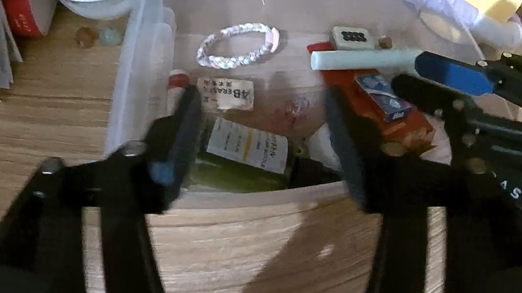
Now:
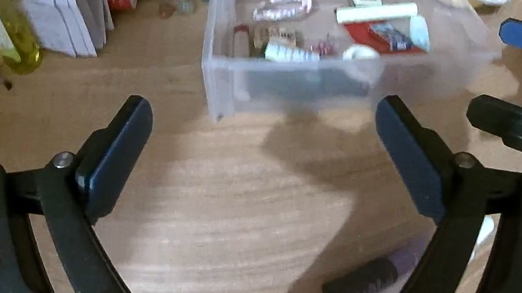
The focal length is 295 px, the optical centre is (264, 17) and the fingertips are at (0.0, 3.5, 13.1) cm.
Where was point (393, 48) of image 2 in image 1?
[388, 118]
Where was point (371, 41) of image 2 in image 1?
[357, 99]
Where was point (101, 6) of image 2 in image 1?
[2, 36]
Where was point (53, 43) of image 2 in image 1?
out of view
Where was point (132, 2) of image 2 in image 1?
[41, 27]
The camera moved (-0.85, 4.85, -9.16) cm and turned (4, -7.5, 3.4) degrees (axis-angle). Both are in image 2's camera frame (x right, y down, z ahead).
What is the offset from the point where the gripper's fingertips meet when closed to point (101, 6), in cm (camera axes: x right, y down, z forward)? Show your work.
Same point in image 1: (2, 36)
Lens distortion: too large to triangulate
Depth by eye ≈ 27.2 cm
Right of the camera ≈ -16.8 cm
Down from the camera ≈ -1.1 cm
From the fingertips = (right, down, depth) - fingertips = (-16.8, -1.1, 27.2) - (0.0, 3.5, 13.1) = (-16.8, -4.6, 14.1) cm
Would the fingertips close on that exact spot? no
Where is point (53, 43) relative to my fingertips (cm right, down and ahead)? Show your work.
Same point in image 1: out of view, so can't triangulate
Depth by eye ≈ 25.1 cm
Right of the camera ≈ -22.1 cm
Down from the camera ≈ 2.7 cm
From the fingertips = (right, down, depth) - fingertips = (-22.1, 2.7, 25.1) - (0.0, 3.5, 13.1) = (-22.1, -0.8, 12.0) cm
Would the fingertips close on that exact spot? no
